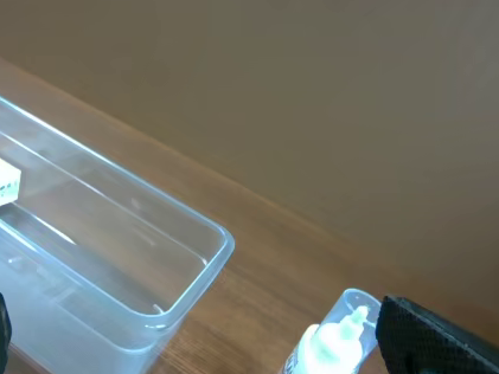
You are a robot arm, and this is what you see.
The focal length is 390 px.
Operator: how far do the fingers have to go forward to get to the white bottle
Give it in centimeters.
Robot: 8.8 centimeters
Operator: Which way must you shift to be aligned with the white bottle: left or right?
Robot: Right
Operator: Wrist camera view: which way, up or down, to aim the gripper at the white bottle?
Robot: Down
